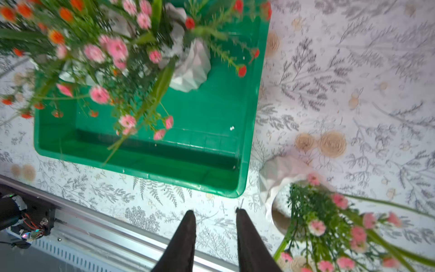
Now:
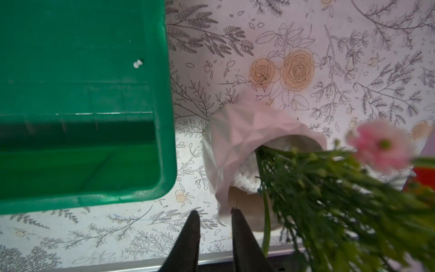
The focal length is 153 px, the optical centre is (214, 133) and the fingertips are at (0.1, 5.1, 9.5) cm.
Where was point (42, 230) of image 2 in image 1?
[159, 205]
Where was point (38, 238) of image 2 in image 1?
[156, 209]
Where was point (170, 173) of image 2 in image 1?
[242, 186]
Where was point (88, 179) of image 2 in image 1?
[200, 179]
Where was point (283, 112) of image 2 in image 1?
[319, 170]
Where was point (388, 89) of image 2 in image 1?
[429, 171]
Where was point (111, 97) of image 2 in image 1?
[215, 141]
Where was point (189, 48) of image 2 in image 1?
[259, 123]
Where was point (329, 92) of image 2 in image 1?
[361, 162]
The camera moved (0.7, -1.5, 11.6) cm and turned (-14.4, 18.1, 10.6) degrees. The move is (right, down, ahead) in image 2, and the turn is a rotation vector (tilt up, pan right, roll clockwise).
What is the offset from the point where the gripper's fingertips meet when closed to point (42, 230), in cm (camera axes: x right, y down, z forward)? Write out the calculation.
Same point in image 1: (159, 205)
Lens distortion: small
Corrected for the turn = (159, 205) rotated by (14.4, -18.1, -10.6) degrees = (117, 183)
Disparity in x = 117 − 42 = 75 px
Pixels from centre = 117 − 214 = -97 px
Depth = (focal length × move right − pixels from centre × move ahead) ÷ disparity = (153 × 0.7 − (-97) × 11.6) ÷ 75 = (107.1 − (-1125.2)) ÷ 75 = 1232.3 ÷ 75 = 16.4 cm
Right of the camera ≈ -18.6 cm
Down from the camera ≈ 9.7 cm
Offset = (right, down, depth) − fingertips = (-18.6, 9.7, 16.4) − (0.1, 5.1, 9.5) = (-18.7, 4.6, 6.9) cm
Would closing now pinch that exact spot? no
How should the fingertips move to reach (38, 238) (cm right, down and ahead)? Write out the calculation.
Same point in image 1: (156, 209)
Lens distortion: small
Corrected for the turn = (156, 209) rotated by (14.4, -18.1, -10.6) degrees = (115, 188)
Disparity in x = 115 − 38 = 77 px
Pixels from centre = 115 − 214 = -99 px
Depth = (focal length × move right − pixels from centre × move ahead) ÷ disparity = (153 × 0.7 − (-99) × 11.6) ÷ 77 = (107.1 − (-1148.4)) ÷ 77 = 1255.5 ÷ 77 = 16.3 cm
Right of the camera ≈ -18.9 cm
Down from the camera ≈ 10.4 cm
Offset = (right, down, depth) − fingertips = (-18.9, 10.4, 16.3) − (0.1, 5.1, 9.5) = (-19.0, 5.3, 6.8) cm
Would closing now pinch that exact spot? no
